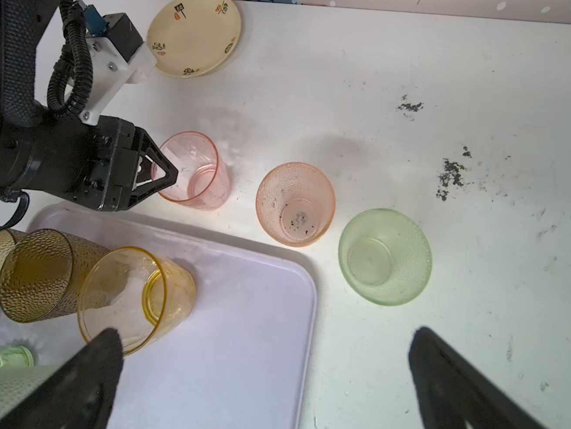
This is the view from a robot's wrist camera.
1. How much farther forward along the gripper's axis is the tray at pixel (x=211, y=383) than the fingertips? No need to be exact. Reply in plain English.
The approach depth from the fingertips to the tray is about 5 inches.
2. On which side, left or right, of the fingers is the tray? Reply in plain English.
To line up with the tray, the gripper must shift left.
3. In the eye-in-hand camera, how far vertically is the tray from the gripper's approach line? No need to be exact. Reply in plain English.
To line the gripper up with the tray in its own frame, it must move 9 inches down.
